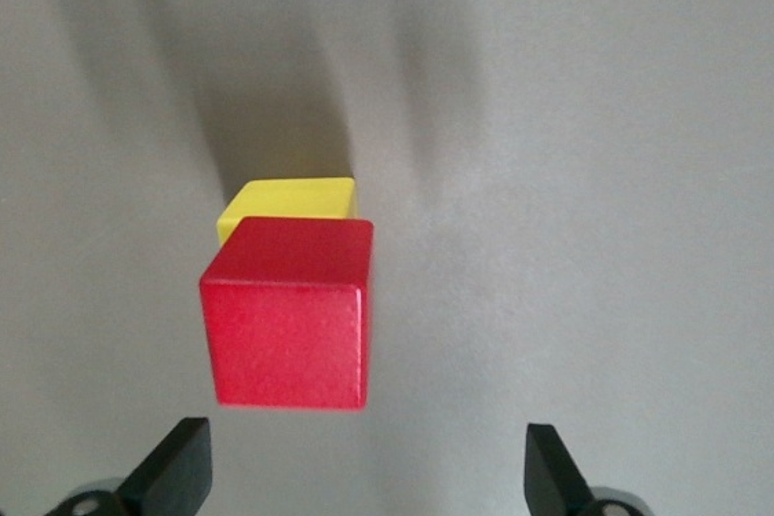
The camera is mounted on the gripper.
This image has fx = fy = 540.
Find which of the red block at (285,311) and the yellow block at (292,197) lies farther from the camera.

The yellow block.

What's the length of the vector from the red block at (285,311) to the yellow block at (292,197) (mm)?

74 mm.

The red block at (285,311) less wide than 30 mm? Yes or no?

No.

